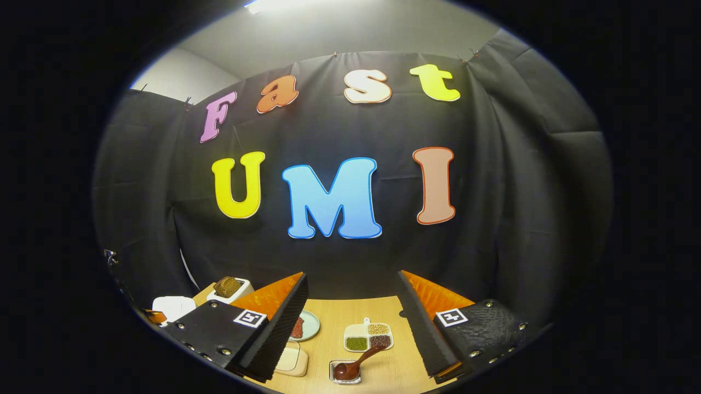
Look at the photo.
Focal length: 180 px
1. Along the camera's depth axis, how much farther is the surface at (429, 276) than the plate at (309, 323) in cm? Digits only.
10.8
